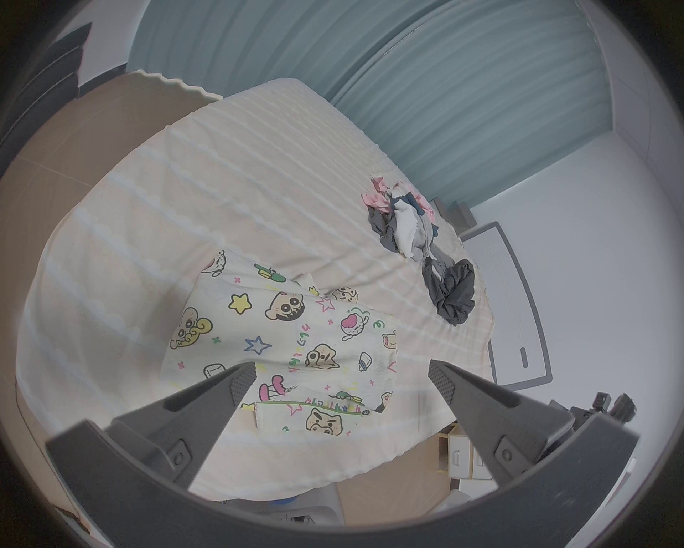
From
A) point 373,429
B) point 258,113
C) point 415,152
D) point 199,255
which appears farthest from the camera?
point 415,152

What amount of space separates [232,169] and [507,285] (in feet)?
6.09

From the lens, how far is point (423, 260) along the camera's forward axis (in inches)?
27.80

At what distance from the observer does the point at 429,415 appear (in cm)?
39.7

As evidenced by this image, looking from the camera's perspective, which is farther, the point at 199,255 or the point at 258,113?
the point at 258,113

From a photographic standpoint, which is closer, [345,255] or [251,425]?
[251,425]

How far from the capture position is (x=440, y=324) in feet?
2.06

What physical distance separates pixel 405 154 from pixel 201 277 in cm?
163.2

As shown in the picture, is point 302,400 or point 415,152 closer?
point 302,400

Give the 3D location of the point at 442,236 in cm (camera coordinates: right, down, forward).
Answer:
(71.4, -26.9, 119.6)

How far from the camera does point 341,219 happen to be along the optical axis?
44.3cm

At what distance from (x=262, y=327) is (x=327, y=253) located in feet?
0.70

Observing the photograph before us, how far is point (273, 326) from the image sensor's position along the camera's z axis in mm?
192

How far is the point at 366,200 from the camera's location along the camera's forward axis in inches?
22.36

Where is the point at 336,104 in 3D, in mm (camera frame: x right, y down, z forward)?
(-37, -1136, 970)

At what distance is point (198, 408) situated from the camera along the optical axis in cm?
4.4

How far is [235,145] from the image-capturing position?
1.005 feet

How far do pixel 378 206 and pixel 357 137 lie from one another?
1.924ft

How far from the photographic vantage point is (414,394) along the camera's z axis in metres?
0.38

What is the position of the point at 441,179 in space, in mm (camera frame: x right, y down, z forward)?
(929, -881, 1477)

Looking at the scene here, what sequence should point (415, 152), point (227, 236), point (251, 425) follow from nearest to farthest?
point (251, 425) → point (227, 236) → point (415, 152)

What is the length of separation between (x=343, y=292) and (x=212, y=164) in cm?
32.8

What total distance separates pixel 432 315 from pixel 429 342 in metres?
0.12
